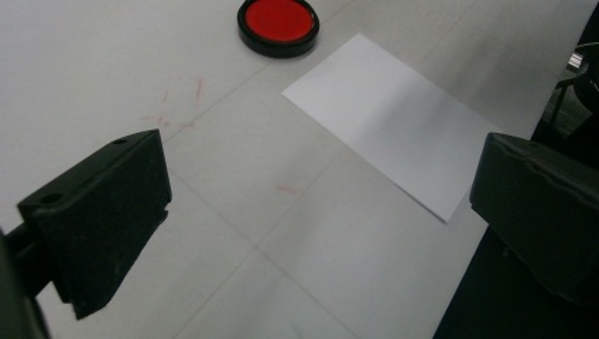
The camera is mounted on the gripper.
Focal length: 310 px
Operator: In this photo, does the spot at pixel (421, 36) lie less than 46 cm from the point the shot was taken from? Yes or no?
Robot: Yes
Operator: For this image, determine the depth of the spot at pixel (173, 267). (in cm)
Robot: About 16.9 cm
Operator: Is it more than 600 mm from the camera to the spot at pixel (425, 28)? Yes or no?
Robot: No
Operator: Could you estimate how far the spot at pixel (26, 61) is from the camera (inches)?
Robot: About 8.6 in
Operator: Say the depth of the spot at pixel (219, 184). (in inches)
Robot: About 7.7 in
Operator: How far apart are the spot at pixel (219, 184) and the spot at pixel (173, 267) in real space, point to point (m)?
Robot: About 0.056 m
